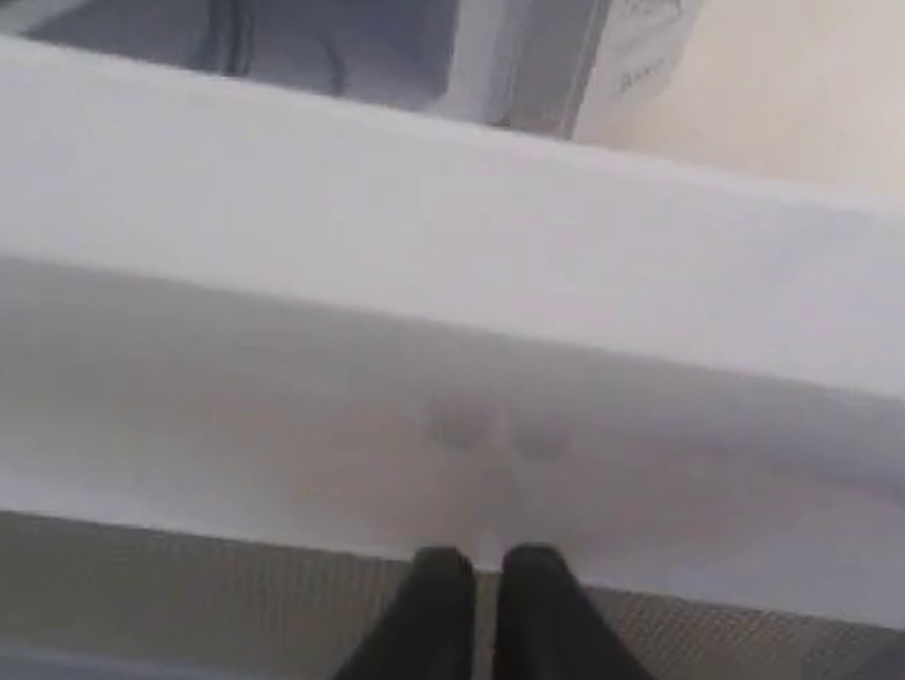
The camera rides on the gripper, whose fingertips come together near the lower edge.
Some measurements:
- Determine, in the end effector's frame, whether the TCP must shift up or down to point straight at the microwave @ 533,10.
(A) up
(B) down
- (A)
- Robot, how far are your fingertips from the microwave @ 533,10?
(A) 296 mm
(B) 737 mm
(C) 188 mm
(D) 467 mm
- (A)
